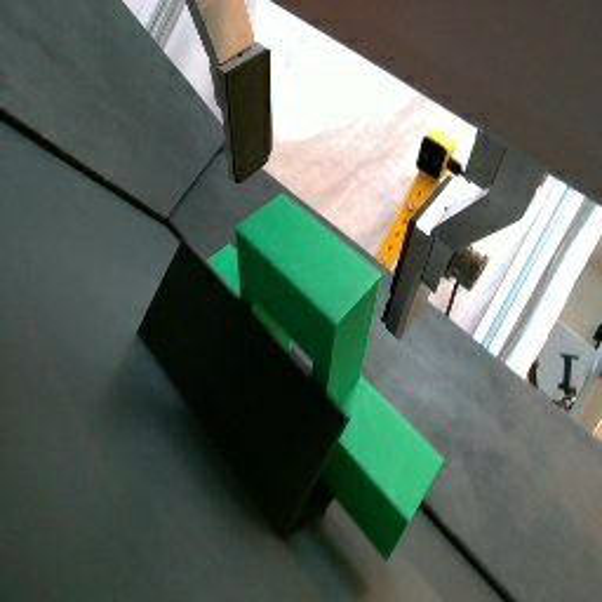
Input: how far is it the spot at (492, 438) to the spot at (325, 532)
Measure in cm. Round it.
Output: 28 cm.
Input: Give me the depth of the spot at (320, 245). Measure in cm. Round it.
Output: 16 cm.
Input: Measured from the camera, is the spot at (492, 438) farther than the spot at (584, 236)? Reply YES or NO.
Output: NO.
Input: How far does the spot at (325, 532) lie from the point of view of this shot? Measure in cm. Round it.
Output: 19 cm.
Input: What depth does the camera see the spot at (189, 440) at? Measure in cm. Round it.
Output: 16 cm.
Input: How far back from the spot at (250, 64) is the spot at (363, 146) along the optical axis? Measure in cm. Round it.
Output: 52 cm.
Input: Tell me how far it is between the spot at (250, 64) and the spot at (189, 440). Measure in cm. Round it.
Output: 12 cm.
